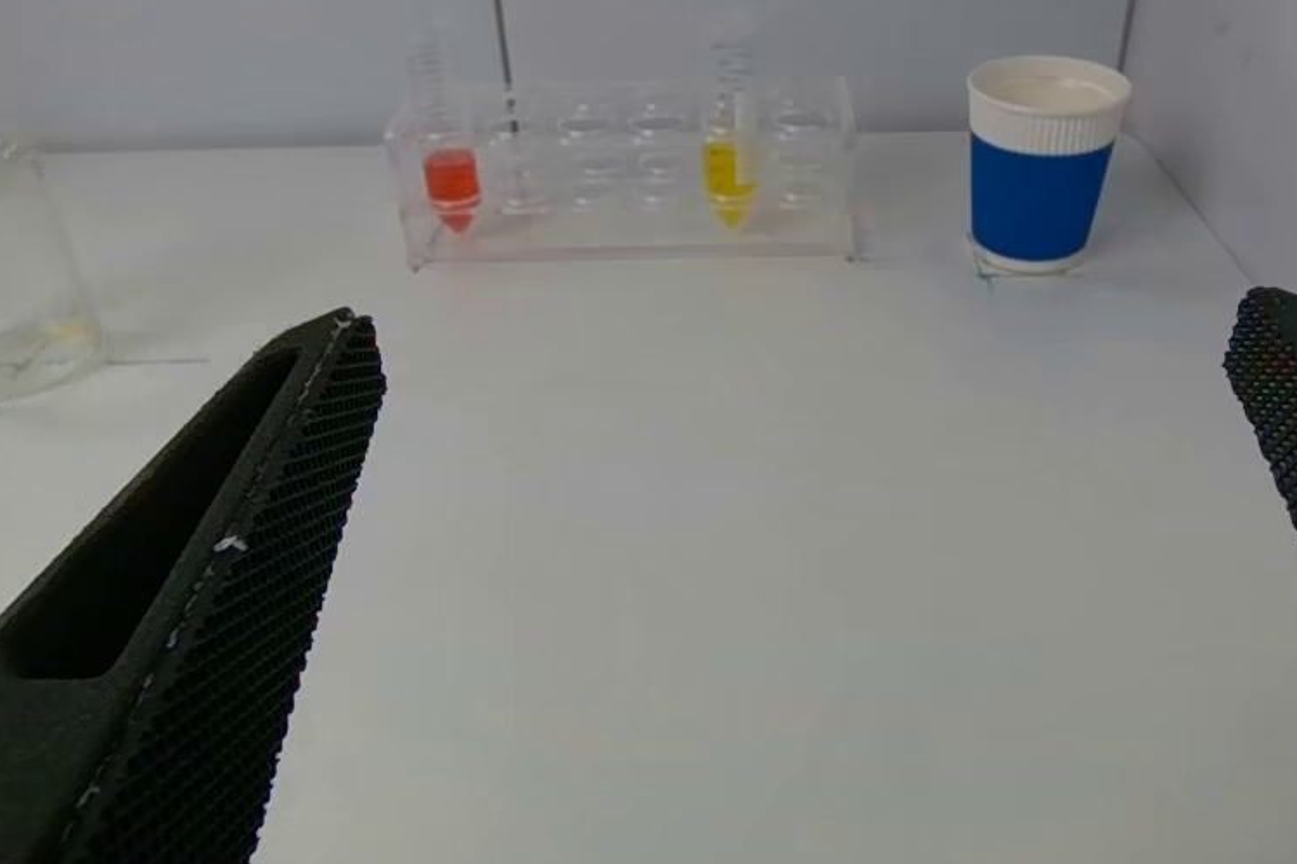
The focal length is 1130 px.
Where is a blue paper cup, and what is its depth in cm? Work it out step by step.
Position in the image: (1045, 96)
Edge pixels: (1049, 58), (1049, 270)
Apparent size = 270 − 58 = 212 px
Physical size ≈ 10.8 cm
Depth = focal length × physical size / apparent size = 1130 × 10.8 / 212 = 57.6 cm
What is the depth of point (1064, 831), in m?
0.32
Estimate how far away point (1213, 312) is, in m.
0.54
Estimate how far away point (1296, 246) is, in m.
0.52
